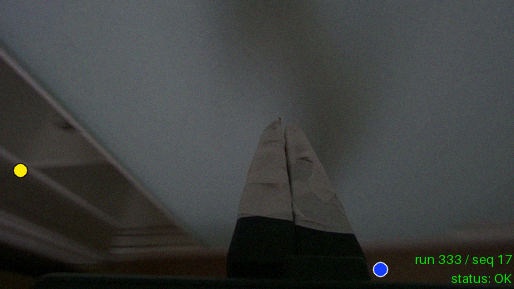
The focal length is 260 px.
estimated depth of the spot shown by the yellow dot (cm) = 62.5
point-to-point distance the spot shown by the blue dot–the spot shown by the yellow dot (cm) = 112.8
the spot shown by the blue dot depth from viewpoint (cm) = 91.6
